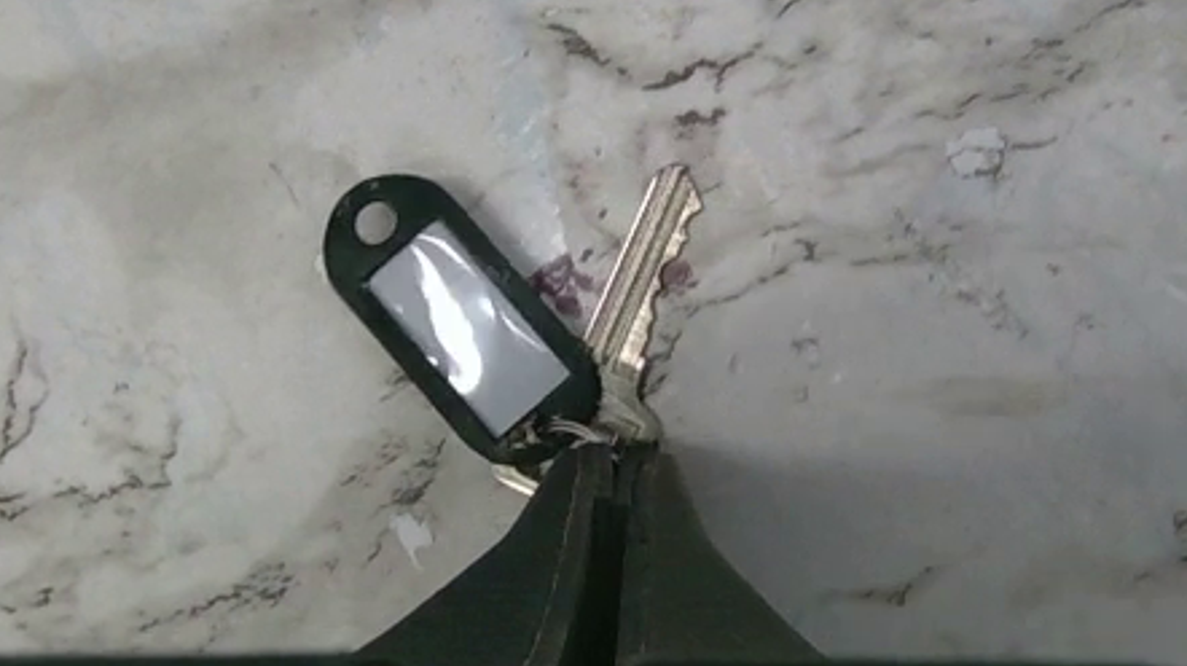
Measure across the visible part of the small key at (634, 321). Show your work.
Physical span: about 3.9 cm
Edges: (614, 435), (661, 170)
Span in the image = sqrt((661 - 614)^2 + (435 - 170)^2) = 269 px
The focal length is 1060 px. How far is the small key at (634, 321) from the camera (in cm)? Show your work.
Distance from the camera = focal length * physical span / span in the image = 1060 * 3.9 / 269 = 15.4 cm
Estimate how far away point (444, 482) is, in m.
0.162
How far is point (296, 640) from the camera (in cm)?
17.0
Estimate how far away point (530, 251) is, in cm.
15.6
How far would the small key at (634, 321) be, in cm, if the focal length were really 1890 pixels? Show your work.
Distance from the camera = focal length * physical span / span in the image = 1890 * 3.9 / 269 = 27.4 cm
